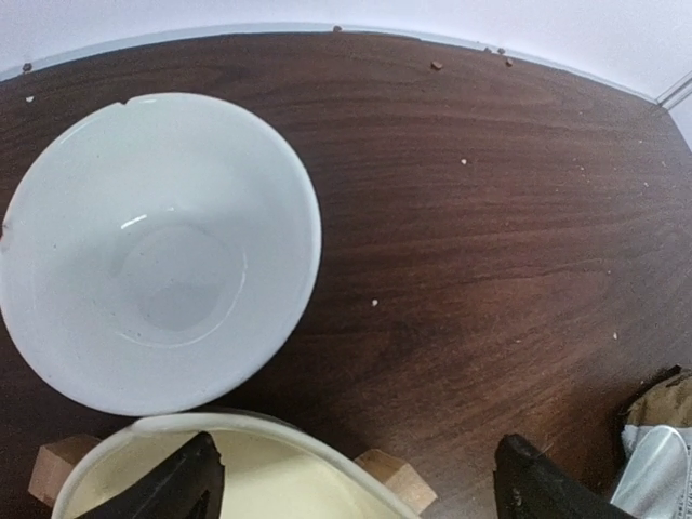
**Question:** How far does the camera sit from the surface at (399, 142)? I need it in m.
**Answer:** Roughly 0.227m.

**Question:** The surface at (416, 60) vs the table at (465, 368), which is nearer the lens?
**Answer:** The table at (465, 368).

**Question:** The surface at (351, 172) is how far from the camera? I need it in m.
**Answer:** Roughly 0.208m.

**Question:** Could you estimate how far the surface at (127, 401) is from the camera? I need it in m.
**Answer:** Roughly 0.086m.

**Question:** Please report the distance between the lens and the surface at (617, 55). I need it in m.
**Answer:** Roughly 0.369m.

